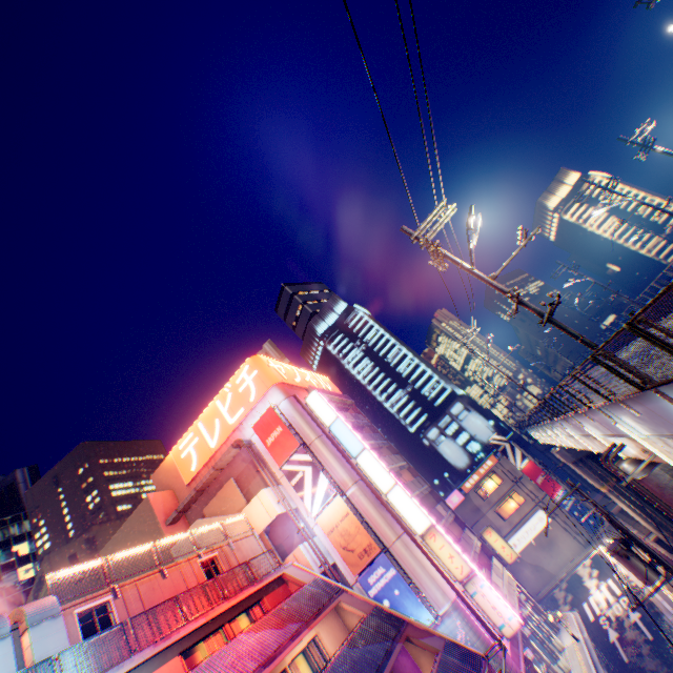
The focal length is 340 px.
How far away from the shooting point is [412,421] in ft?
249

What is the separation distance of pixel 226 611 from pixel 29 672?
8542 millimetres

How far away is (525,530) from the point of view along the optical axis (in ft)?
130

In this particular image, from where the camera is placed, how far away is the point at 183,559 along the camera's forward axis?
17531 millimetres

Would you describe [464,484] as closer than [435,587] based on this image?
No

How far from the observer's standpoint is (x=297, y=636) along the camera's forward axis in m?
15.1

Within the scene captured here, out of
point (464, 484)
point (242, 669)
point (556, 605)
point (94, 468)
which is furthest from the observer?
point (94, 468)

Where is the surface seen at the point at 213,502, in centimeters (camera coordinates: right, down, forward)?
(-1013, 1369, 2781)

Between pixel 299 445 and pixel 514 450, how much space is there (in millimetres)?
32202

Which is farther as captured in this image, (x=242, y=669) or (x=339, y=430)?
(x=339, y=430)

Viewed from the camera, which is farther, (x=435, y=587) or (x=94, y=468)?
(x=94, y=468)

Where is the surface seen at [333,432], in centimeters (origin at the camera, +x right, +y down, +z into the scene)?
(-22, 807, 2822)

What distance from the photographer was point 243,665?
1285 centimetres

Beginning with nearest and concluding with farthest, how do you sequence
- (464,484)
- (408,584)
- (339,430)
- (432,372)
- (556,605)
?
(408,584), (339,430), (556,605), (464,484), (432,372)

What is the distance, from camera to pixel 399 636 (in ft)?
54.0

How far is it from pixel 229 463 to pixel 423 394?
5490cm

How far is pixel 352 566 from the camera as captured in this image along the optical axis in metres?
22.4

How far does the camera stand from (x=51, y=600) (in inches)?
482

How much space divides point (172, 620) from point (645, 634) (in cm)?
2848

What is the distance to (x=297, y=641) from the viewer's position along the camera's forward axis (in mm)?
14719

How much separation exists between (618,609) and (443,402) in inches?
1939

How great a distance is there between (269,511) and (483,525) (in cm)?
3105

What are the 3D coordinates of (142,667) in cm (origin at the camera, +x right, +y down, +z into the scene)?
(-747, 1273, 1295)
